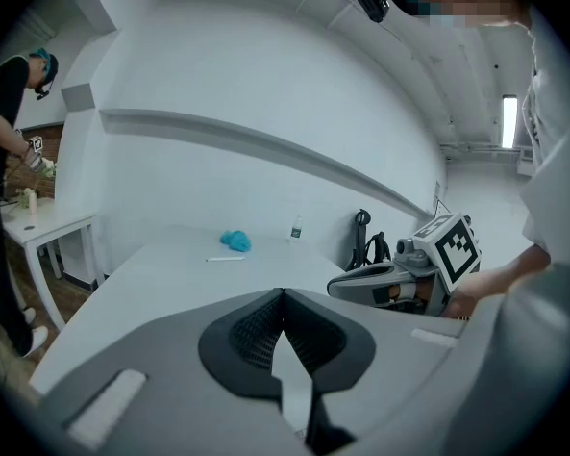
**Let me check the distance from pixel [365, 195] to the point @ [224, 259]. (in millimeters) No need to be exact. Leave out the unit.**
1520

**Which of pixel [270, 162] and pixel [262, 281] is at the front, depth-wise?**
pixel [262, 281]

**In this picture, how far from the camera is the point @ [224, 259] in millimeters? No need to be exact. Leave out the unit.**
594

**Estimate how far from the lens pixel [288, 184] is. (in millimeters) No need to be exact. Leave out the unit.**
1130

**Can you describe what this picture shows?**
A wide-angle view from a gripper looks over a long white table with a few items on it, with a person working at another table on the left and someone holding a similar device on the right.

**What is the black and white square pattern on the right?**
It is a printed visual marker, like those used for tracking, on the handheld device.

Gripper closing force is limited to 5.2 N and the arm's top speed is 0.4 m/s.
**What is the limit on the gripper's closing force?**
5.2 N

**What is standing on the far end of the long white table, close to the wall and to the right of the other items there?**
A clear plastic bottle.

